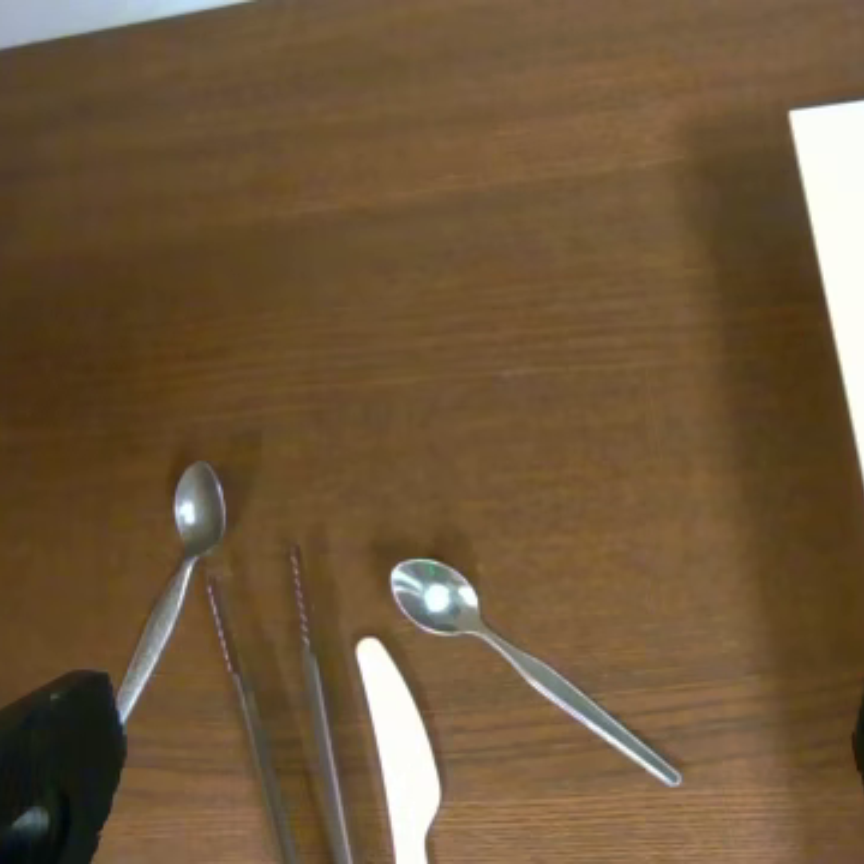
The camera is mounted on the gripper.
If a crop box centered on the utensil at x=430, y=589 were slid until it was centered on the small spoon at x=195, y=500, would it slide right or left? Left
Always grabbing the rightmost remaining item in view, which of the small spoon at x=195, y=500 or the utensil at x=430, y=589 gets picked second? The small spoon
